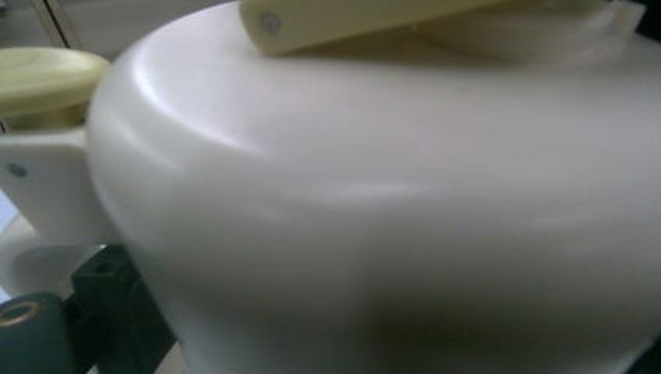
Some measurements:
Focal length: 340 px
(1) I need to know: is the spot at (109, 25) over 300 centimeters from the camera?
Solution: No
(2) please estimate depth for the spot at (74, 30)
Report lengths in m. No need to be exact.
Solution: Approximately 1.08 meters
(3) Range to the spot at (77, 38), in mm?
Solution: Approximately 1097 millimeters
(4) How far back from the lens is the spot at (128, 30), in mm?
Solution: Approximately 1174 millimeters
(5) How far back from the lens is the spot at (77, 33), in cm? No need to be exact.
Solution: Approximately 109 centimeters
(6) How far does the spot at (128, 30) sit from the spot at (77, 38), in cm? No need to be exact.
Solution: Approximately 16 centimeters
